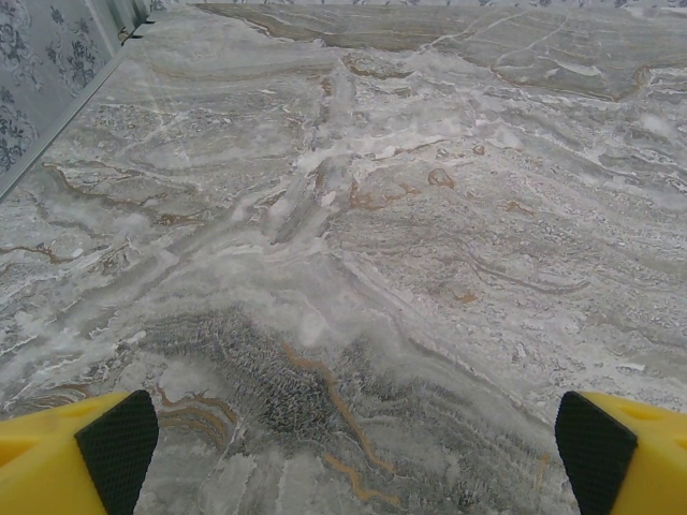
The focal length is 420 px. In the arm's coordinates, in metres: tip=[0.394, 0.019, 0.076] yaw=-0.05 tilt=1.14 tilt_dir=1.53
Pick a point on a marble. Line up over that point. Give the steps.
Marble: at (356, 233)
Going straight down, the gripper lands at: (358, 480)
Gap right in the picture ≈ 0.000 m
Gap up in the picture ≈ 0.109 m
Picture right, in the arm's axes = (cos(yaw), sin(yaw)) = (cos(-0.05), sin(-0.05)) = (0.999, -0.050)
Picture up, in the arm's axes = (-sin(yaw), cos(yaw)) = (0.050, 0.999)
Move = gap right * picture right + gap up * picture up = 0.000 * (0.999, -0.050) + 0.109 * (0.050, 0.999) = (0.005, 0.109) m
Target = tip + move = (0.394, 0.019) + (0.005, 0.109) = (0.399, 0.128) m
Length of the move = sqrt(0.005^2 + 0.109^2) = 0.109 m
Lined up to begin with (within 0.02 m)? 0.109 >= 0.02, so no
